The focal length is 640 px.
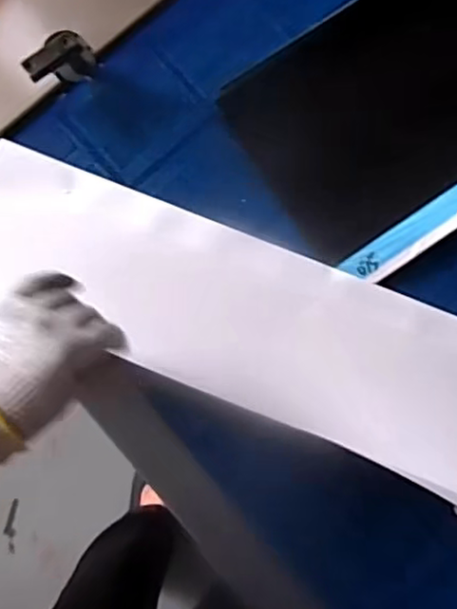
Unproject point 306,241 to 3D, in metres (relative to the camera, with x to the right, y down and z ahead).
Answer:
(0.066, -0.055, 0.537)

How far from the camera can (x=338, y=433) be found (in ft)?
1.72

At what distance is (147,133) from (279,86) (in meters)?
0.12

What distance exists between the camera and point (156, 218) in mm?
540

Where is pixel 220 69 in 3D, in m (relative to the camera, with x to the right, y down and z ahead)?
(-0.006, -0.207, 0.540)

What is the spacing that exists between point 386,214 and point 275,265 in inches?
4.11

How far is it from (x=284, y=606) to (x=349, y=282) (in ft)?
0.92

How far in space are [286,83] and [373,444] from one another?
0.30m

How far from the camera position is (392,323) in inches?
21.10

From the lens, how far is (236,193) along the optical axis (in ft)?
1.77

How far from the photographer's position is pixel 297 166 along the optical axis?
1.748 feet

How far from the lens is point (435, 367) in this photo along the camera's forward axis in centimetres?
54.2

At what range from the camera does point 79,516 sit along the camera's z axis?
1229 millimetres

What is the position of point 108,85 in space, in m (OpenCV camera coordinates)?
(-0.104, -0.192, 0.539)

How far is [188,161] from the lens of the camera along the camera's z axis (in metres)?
0.54

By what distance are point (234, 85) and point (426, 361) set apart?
0.920ft

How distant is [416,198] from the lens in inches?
21.10

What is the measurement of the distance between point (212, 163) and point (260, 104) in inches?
2.53
